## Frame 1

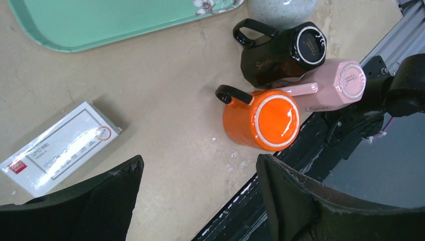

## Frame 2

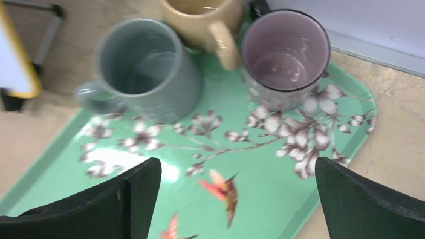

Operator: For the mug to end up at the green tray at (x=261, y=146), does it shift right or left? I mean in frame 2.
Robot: right
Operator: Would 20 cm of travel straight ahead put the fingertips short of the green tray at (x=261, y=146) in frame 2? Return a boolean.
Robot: false
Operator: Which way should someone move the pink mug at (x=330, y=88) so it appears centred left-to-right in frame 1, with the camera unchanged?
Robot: left
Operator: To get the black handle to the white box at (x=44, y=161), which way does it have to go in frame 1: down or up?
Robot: down
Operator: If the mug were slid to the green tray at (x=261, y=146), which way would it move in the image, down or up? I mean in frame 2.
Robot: down
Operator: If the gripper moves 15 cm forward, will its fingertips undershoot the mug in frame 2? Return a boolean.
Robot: true
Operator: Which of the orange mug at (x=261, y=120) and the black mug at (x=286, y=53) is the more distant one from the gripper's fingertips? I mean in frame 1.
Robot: the black mug
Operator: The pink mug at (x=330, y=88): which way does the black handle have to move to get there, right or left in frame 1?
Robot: right
